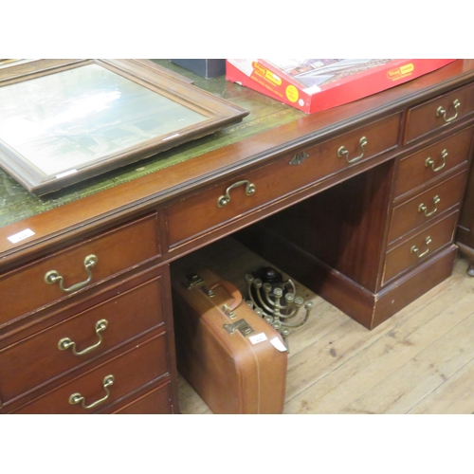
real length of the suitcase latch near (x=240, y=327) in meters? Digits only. 0.07
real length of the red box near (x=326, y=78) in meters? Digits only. 0.53
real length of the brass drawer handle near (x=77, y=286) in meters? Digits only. 0.10
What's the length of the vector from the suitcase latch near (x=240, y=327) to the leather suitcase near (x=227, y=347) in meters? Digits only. 0.06
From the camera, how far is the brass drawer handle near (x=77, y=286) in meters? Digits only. 1.76
